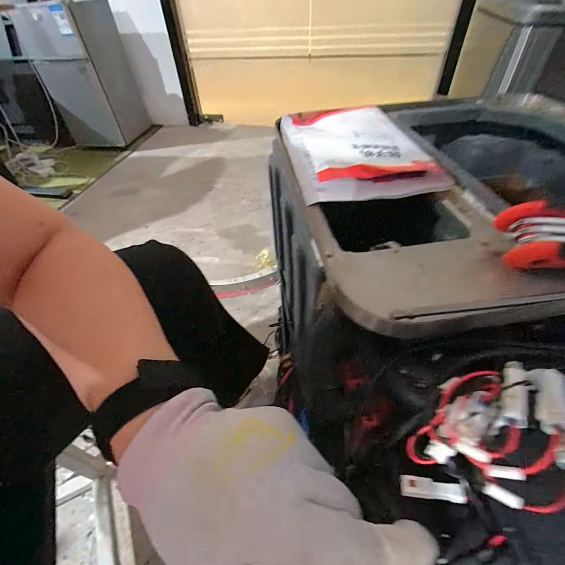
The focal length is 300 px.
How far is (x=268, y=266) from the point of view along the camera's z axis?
3.495 feet

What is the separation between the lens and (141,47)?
1846mm

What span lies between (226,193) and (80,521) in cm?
128.6

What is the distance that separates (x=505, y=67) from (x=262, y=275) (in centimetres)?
83.5

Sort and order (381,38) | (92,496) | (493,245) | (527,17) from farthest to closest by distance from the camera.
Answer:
(381,38) → (92,496) → (527,17) → (493,245)

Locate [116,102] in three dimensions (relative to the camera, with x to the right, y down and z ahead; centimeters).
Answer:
(-100.0, -108.7, 183.0)

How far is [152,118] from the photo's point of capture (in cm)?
201.3

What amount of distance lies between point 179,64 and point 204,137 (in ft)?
1.770

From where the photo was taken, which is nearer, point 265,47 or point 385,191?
point 385,191

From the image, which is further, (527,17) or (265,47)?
(265,47)

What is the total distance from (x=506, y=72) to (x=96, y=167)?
2.057m

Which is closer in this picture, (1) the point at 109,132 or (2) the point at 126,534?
(2) the point at 126,534

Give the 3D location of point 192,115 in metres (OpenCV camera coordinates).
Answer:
(-0.655, -1.218, 2.218)

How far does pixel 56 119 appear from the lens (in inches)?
71.56

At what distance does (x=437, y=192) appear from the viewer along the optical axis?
28.4cm

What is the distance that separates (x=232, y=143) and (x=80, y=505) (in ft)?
5.915

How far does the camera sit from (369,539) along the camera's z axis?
129 millimetres

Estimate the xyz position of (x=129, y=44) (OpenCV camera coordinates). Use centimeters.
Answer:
(-90.6, -141.3, 180.1)

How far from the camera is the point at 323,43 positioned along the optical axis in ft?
5.567

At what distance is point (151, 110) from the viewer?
201.7 centimetres

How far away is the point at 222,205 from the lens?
1422 millimetres

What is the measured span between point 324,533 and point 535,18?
867 millimetres

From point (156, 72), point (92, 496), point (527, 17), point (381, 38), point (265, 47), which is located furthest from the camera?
point (156, 72)
